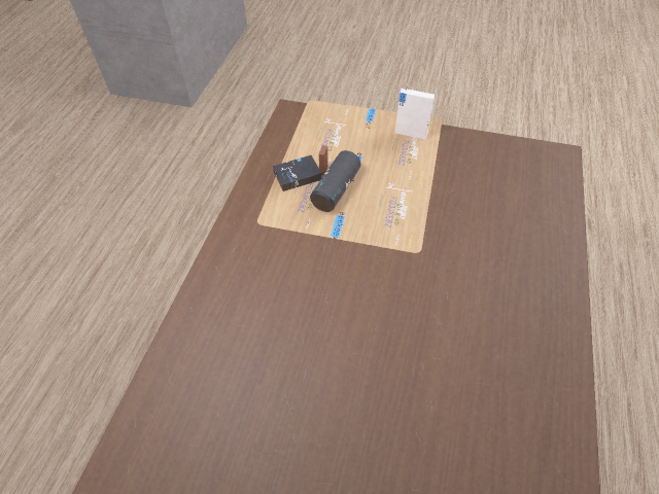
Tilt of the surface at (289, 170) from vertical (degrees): 90°
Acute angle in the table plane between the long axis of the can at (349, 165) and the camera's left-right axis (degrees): 64°
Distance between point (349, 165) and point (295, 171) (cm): 11.5 cm
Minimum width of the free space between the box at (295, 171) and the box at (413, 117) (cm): 20.6 cm
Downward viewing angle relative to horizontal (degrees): 53°
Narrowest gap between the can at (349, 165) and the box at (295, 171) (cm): 1.3 cm
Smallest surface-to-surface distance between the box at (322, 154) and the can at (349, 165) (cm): 1.3 cm
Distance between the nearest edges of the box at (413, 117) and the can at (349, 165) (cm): 14.8 cm
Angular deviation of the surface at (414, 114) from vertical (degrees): 0°
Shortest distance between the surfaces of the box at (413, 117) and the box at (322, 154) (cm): 18.3 cm
